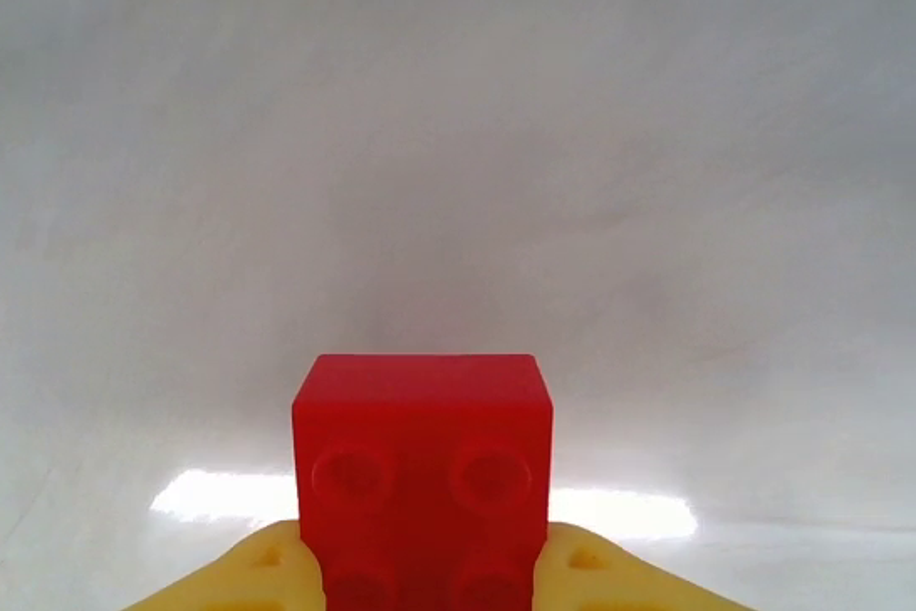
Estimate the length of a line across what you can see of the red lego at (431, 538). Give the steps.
Real span ≈ 2.9 cm
Edges: (302, 538), (544, 538)
Span in the image = 544 - 302 = 242 px
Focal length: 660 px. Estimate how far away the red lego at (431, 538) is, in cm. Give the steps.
Depth = focal length * real span / span in the image = 660 * 2.9 / 242 = 7.9 cm
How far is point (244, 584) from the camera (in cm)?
7.3
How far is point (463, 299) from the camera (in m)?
0.140
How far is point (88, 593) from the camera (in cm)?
14.6
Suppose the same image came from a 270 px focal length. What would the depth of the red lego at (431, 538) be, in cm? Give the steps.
Depth = focal length * real span / span in the image = 270 * 2.9 / 242 = 3.2 cm
